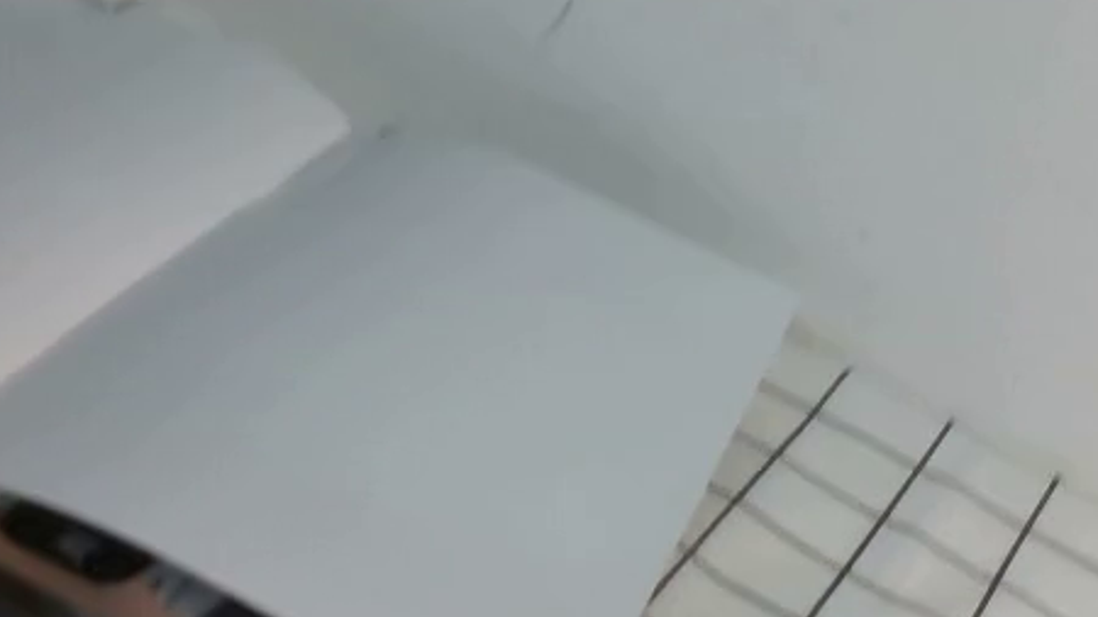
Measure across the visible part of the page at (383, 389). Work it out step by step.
Physical span ≈ 20.6 cm
Endpoints: (151, 277), (678, 533)
Apparent span = √((678 − 151)² + (533 − 277)²) = 586 px
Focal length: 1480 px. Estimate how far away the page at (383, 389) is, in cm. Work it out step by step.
Depth = focal length × physical span ÷ apparent span = 1480 × 20.6 ÷ 586 = 52.0 cm
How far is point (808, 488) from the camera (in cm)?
58.7
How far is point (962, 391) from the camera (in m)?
0.638
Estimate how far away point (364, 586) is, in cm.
43.8
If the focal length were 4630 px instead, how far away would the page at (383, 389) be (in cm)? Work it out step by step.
Depth = focal length × physical span ÷ apparent span = 4630 × 20.6 ÷ 586 = 162.8 cm
